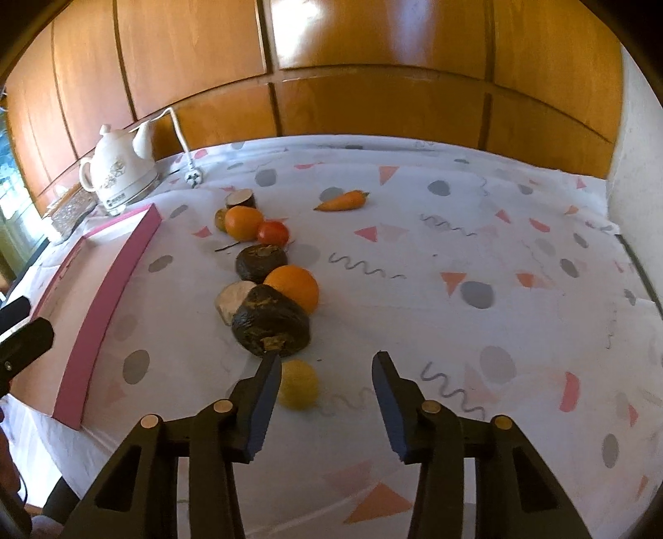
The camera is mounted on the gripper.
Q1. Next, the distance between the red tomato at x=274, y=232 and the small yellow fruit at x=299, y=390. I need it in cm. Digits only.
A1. 14.8

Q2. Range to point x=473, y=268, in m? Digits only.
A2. 0.205

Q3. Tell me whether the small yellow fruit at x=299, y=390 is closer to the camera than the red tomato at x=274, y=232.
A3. yes

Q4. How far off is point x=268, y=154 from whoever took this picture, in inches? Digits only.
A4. 16.3

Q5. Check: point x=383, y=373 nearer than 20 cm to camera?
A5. yes

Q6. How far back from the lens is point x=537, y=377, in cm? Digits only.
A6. 12.9

